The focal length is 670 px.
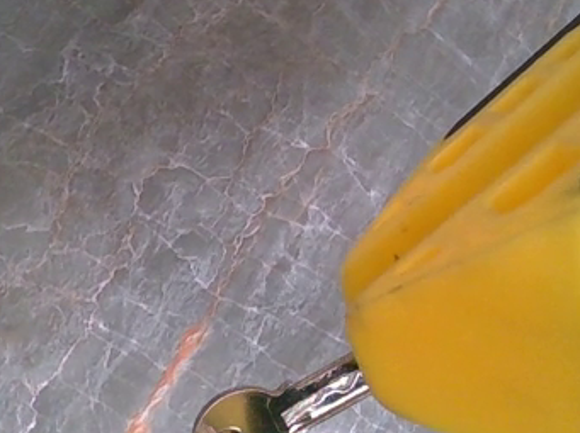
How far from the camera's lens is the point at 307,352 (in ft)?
0.73

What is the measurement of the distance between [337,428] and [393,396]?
147 millimetres

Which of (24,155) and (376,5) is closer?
(24,155)

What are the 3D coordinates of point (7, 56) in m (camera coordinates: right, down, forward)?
(-0.086, -0.049, 0.199)

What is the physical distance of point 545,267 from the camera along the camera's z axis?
63 millimetres

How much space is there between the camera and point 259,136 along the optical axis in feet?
0.76

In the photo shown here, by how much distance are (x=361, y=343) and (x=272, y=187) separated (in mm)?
151

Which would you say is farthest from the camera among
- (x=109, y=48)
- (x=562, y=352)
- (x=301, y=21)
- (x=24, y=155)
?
(x=301, y=21)

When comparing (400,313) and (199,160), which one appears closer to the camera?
(400,313)

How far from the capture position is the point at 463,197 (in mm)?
94

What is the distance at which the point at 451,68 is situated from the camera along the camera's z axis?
28.1 centimetres

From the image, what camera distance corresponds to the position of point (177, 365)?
0.660 feet

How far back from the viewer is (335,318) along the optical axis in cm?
23.0

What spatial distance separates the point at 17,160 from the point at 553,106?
0.498 ft

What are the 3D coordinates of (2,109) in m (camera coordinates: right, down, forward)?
(-0.086, -0.032, 0.194)

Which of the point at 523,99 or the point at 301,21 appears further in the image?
the point at 301,21

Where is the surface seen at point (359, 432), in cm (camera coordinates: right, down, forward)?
(2.3, 7.2, 22.5)

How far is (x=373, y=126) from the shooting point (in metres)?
0.26

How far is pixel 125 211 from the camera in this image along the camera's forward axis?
20.5cm

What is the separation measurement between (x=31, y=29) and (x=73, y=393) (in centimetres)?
11.3

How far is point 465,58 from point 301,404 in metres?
0.22

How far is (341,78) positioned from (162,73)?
0.07 m

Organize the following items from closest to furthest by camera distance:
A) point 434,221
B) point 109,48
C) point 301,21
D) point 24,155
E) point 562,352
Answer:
point 562,352, point 434,221, point 24,155, point 109,48, point 301,21
